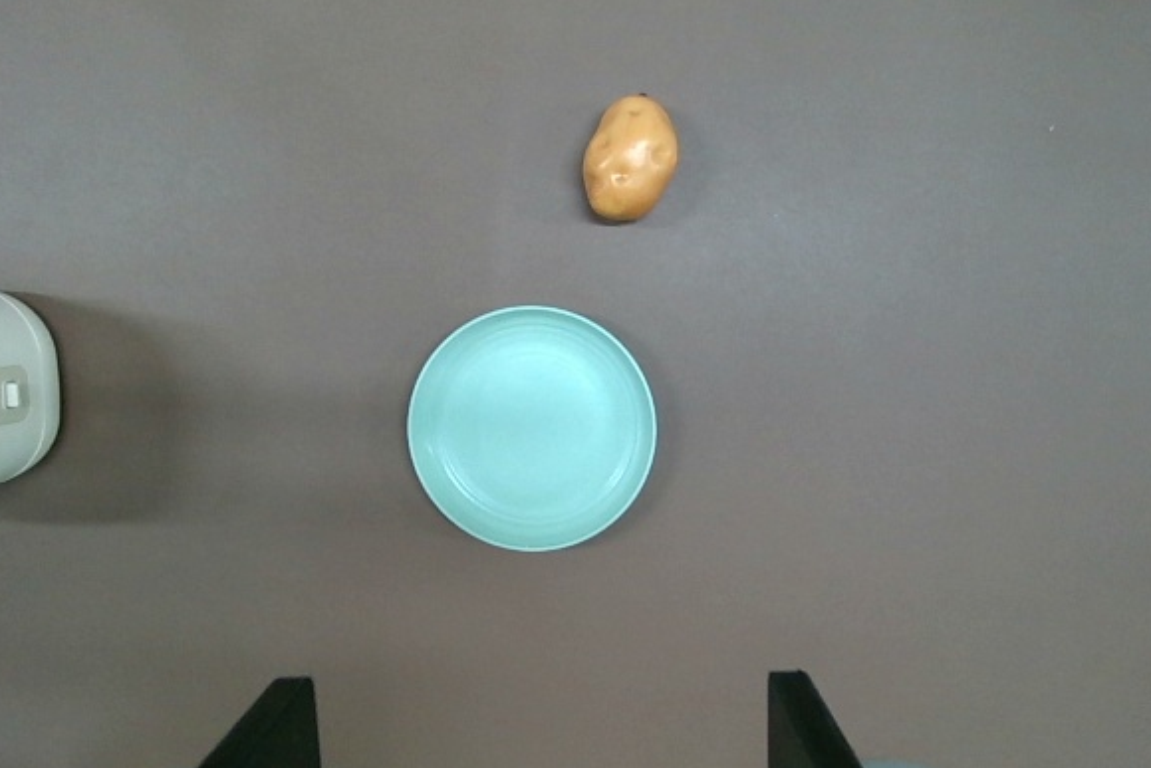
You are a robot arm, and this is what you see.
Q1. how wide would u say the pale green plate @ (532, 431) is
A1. 19.8 centimetres

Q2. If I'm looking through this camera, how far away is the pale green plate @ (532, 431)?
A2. 62.6 centimetres

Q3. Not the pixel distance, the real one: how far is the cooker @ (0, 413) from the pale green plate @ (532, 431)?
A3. 39.1 centimetres

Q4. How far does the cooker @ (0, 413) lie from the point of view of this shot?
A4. 55.4 centimetres

